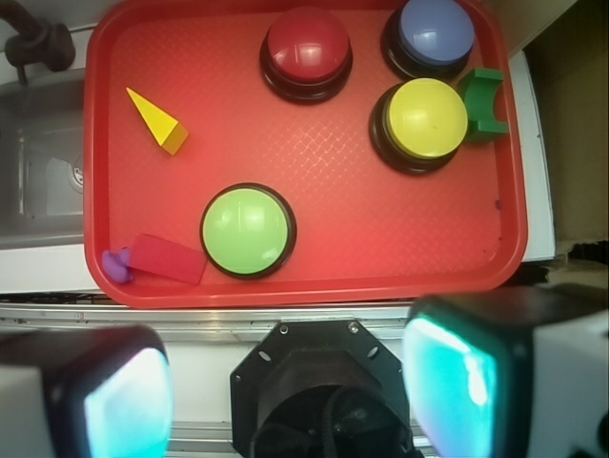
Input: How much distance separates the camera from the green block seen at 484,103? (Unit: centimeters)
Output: The depth is 27.8 cm.
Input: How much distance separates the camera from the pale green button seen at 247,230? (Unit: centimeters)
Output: The depth is 25.7 cm.
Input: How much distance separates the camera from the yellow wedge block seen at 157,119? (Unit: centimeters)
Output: The depth is 26.3 cm.
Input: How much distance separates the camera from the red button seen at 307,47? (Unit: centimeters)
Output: The depth is 25.8 cm.
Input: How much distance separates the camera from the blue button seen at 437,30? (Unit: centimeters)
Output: The depth is 26.5 cm.
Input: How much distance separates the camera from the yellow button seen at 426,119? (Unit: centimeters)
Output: The depth is 26.0 cm.
